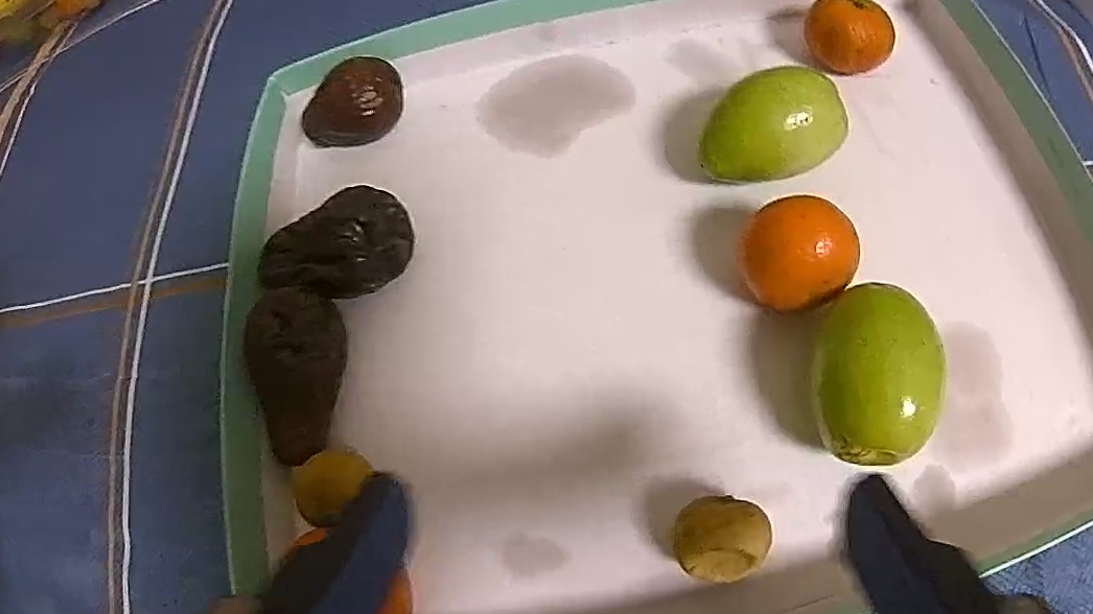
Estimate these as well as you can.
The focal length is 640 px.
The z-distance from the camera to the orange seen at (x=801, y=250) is 0.17 m.
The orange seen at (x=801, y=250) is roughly 0.04 m across.
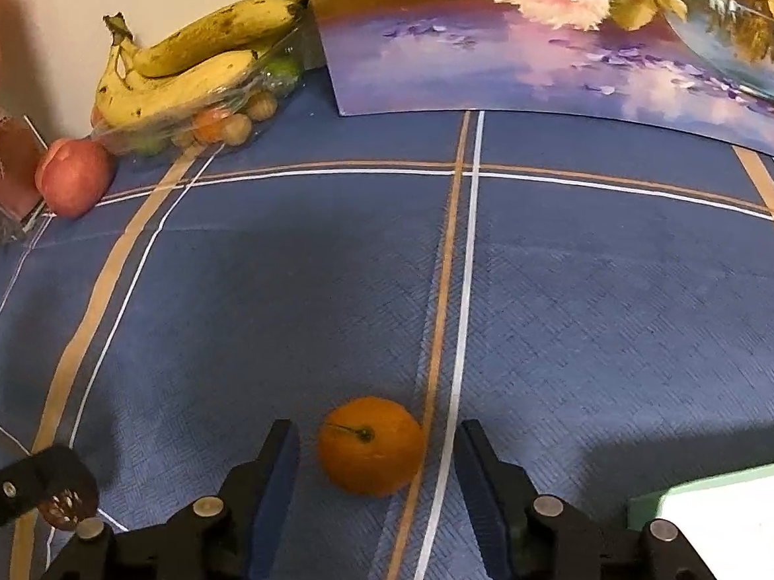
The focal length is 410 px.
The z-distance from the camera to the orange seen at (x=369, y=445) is 0.13 m.
